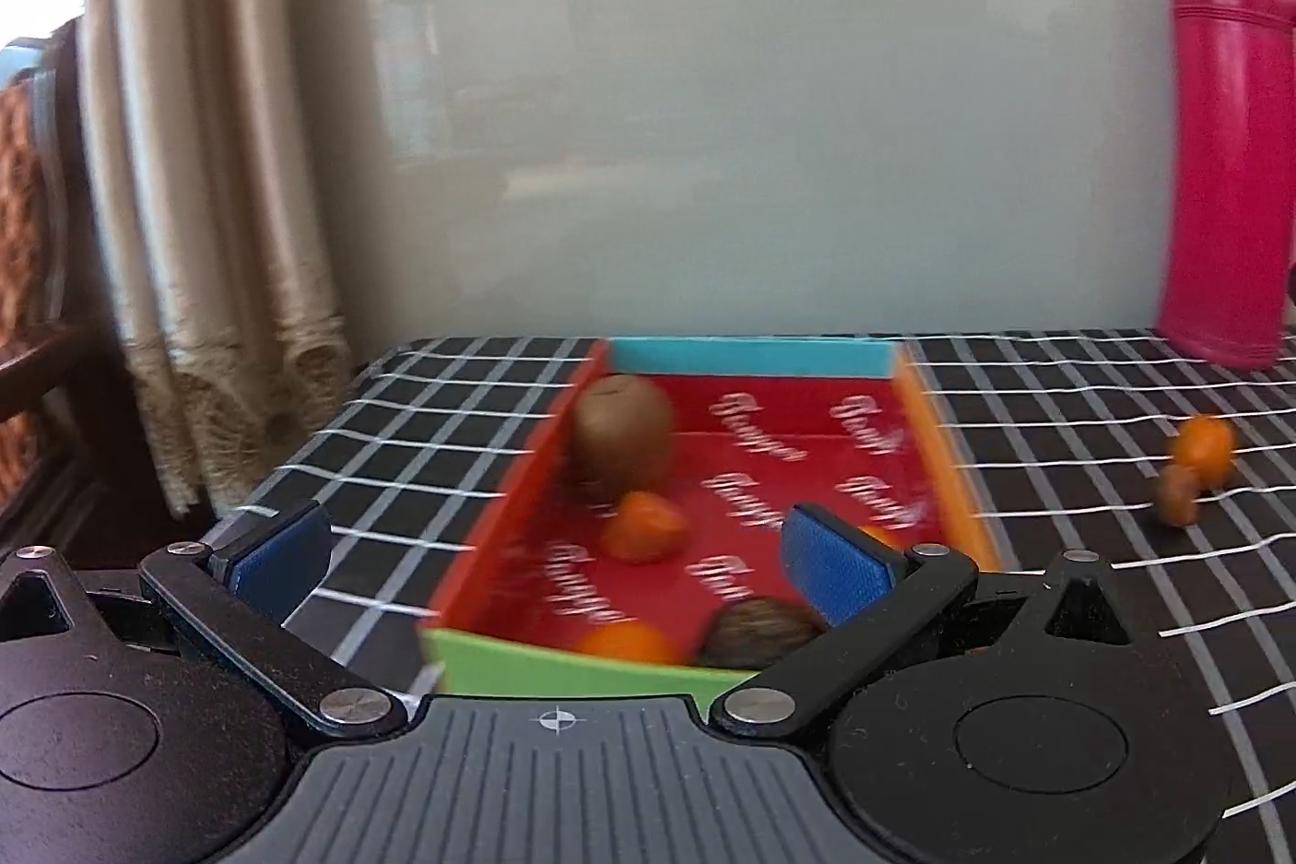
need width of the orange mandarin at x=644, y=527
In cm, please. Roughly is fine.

4 cm

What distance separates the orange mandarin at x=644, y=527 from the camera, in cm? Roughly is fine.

28 cm

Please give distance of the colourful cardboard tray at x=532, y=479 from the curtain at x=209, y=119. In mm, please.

460 mm

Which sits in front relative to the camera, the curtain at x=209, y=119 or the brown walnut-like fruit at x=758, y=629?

the brown walnut-like fruit

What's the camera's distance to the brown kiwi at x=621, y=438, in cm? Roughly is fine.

30 cm

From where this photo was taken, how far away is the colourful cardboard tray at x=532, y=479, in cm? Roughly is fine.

27 cm

